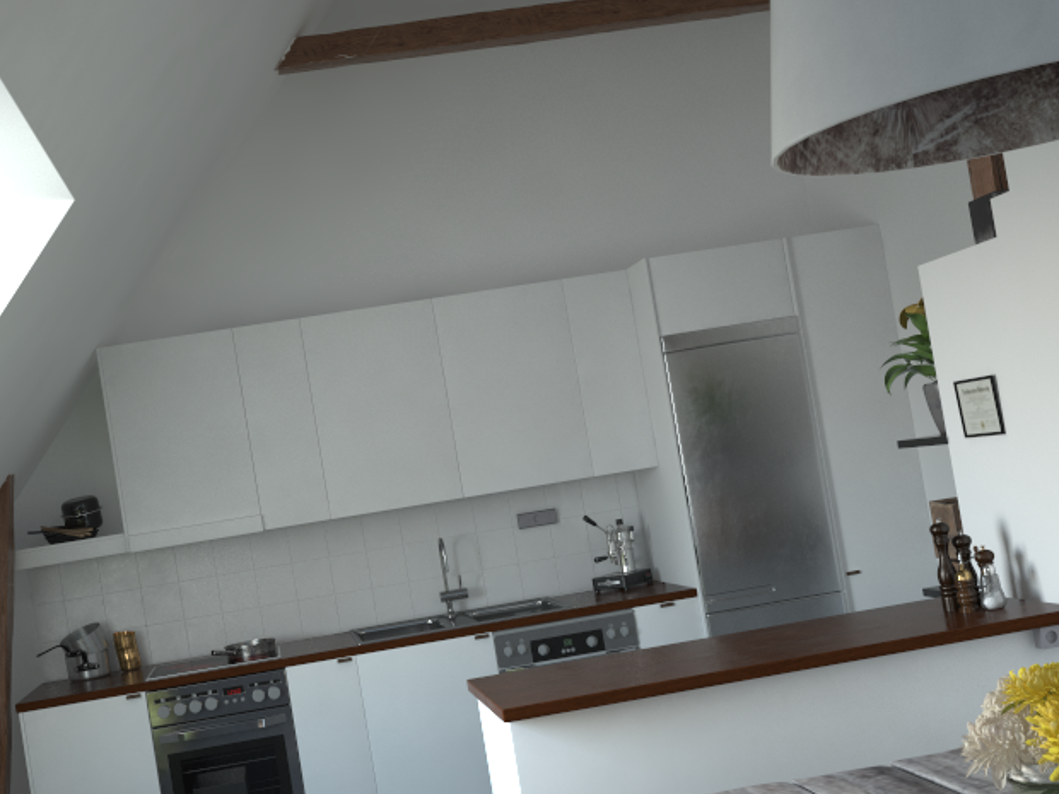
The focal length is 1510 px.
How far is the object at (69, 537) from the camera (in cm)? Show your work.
Opposite edges: (39, 531), (99, 531)
Physical span ≈ 26.6 cm
Span in pixels = 99 − 39 = 60 px
Distance from the camera = focal length × physical span / span in pixels = 1510 × 26.6 / 60 = 669.4 cm
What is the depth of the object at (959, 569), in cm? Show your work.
Opposite edges: (946, 523), (959, 610)
Physical span ≈ 26.9 cm
Span in pixels = √((959 − 946)² + (610 − 523)²) = 88 px
Distance from the camera = focal length × physical span / span in pixels = 1510 × 26.9 / 88 = 461.6 cm
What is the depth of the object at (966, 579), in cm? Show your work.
Opposite edges: (959, 538), (971, 611)
Physical span ≈ 22.2 cm
Span in pixels = √((971 − 959)² + (611 − 538)²) = 74 px
Distance from the camera = focal length × physical span / span in pixels = 1510 × 22.2 / 74 = 453.0 cm
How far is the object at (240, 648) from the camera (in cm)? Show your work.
Opposite edges: (211, 653), (276, 643)
Physical span ≈ 29.4 cm
Span in pixels = √((276 − 211)² + (653 − 643)²) = 66 px
Distance from the camera = focal length × physical span / span in pixels = 1510 × 29.4 / 66 = 672.6 cm
